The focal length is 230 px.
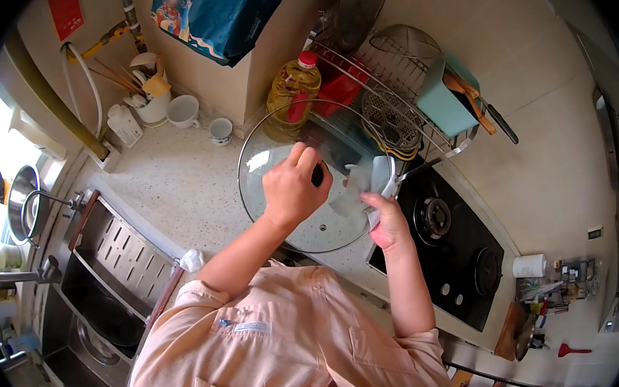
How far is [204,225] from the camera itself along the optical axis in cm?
51.1

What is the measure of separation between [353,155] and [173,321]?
2.233 ft

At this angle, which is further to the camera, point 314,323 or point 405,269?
point 405,269

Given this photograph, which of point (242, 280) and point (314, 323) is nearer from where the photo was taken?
point (314, 323)

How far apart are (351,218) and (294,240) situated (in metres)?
0.252

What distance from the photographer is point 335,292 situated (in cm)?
36.1

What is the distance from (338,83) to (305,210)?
0.422 meters

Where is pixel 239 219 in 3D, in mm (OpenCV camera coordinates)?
(-173, 63, 538)

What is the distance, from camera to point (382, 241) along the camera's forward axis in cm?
33.8

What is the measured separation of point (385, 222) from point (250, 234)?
0.197 metres

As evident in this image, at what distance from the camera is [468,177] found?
2.606ft

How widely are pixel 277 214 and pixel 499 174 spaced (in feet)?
3.063

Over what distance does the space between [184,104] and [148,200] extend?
0.873 ft

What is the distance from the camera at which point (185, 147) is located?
541 mm

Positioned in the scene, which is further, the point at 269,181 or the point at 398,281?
the point at 398,281

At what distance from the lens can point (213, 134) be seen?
20.58 inches

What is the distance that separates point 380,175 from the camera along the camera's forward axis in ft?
1.121

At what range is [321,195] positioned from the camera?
31.0 centimetres

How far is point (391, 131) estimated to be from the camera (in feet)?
1.923

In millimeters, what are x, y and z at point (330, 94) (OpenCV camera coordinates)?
(54, -262, 558)

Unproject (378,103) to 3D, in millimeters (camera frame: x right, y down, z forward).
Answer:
(200, -265, 605)
